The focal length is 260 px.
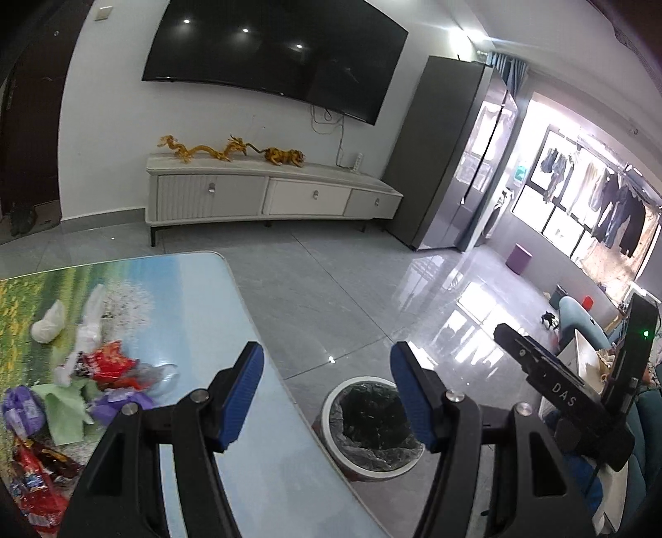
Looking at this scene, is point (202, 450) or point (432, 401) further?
point (432, 401)

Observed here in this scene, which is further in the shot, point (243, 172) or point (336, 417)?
point (243, 172)

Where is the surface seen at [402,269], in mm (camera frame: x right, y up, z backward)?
(519, 69, -1710)

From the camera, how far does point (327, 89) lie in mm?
1259

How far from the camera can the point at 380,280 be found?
1484 mm

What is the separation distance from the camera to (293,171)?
1333 mm

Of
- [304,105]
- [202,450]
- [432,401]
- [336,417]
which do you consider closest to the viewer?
[202,450]

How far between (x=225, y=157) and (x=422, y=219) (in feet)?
4.950

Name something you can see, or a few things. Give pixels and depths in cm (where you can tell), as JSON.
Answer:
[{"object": "tall grey refrigerator", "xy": [451, 166], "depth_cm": 161.9}, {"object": "pale green paper", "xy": [66, 408]}, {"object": "crumpled white wad", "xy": [49, 323]}, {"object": "table", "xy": [215, 298], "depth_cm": 34.8}, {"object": "long white cabinet", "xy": [269, 195], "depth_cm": 131.5}, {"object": "wall-mounted dark television", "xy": [273, 54]}]

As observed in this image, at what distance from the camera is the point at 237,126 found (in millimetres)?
1188

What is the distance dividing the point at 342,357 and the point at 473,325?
1012mm

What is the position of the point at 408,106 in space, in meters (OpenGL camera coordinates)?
(0.704, 1.490, -1.744)

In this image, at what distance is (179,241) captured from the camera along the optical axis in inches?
45.35

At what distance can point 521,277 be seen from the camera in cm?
295.8

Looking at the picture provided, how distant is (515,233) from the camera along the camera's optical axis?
3114 mm

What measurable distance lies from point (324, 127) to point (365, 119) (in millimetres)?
316

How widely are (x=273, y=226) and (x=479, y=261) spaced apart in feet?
7.766

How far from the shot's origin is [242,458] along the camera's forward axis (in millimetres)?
191
